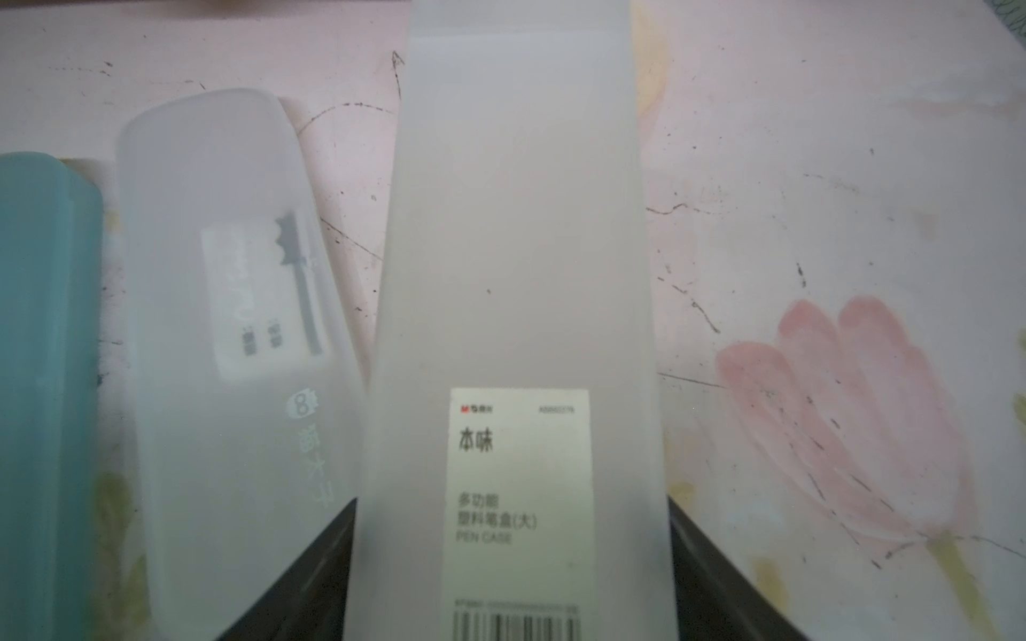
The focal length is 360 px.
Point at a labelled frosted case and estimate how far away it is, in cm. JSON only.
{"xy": [247, 381], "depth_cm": 14.0}
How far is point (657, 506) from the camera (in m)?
0.08
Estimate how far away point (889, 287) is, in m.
0.18
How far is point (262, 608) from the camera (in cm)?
6.0
